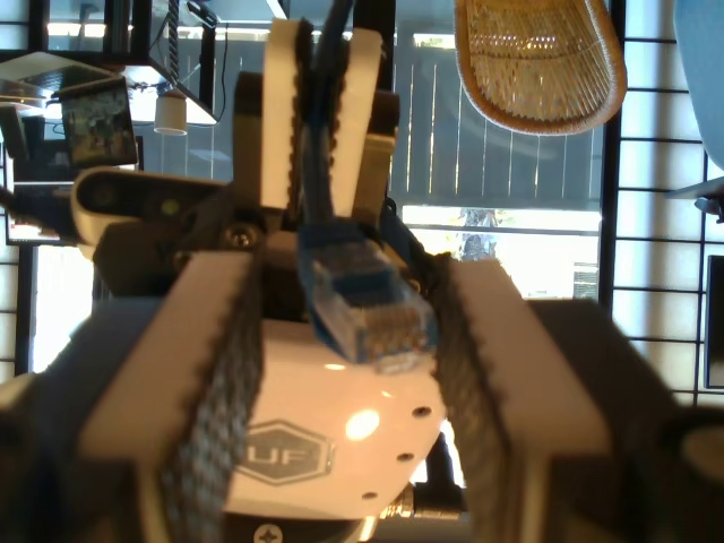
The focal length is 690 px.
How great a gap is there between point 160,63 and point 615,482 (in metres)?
1.68

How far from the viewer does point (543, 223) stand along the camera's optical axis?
2.48 meters

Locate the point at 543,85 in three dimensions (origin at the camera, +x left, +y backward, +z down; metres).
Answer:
(-0.521, -1.962, -0.539)

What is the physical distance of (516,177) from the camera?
250.9 centimetres

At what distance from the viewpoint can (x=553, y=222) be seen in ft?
8.07

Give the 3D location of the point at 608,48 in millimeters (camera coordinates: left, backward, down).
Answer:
(-621, -1737, -569)

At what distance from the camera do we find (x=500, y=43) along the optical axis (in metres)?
1.97

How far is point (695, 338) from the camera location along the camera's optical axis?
214.8cm

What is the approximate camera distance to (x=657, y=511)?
63 millimetres

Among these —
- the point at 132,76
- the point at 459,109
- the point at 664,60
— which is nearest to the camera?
the point at 132,76

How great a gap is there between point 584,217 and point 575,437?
8.121ft

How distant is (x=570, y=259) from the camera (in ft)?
8.06

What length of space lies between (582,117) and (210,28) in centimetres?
102.8

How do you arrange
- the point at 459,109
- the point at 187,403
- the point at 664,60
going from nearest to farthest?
the point at 187,403 → the point at 664,60 → the point at 459,109

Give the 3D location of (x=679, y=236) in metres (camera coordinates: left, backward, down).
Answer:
(-0.960, -2.086, -0.117)

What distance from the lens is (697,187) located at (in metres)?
1.91

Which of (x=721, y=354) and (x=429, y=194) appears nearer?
(x=721, y=354)

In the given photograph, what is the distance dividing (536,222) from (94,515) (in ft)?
8.27

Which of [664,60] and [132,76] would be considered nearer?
[132,76]

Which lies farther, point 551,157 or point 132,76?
point 551,157

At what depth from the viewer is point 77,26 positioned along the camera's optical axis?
7.354ft

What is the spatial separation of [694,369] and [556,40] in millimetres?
1092

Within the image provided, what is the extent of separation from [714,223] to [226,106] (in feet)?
4.99
